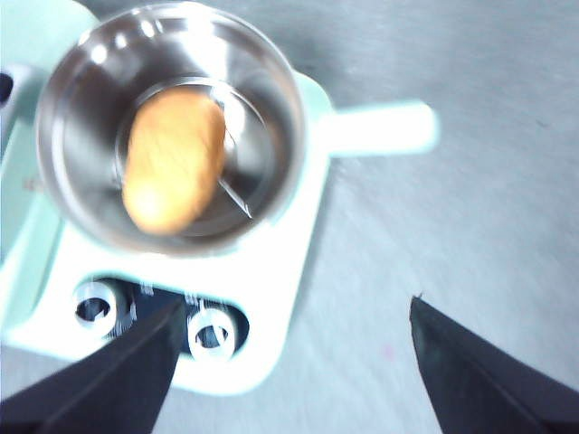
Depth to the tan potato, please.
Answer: ~23.2 cm
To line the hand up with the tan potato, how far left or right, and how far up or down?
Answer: 6.9 cm left and 1.8 cm up
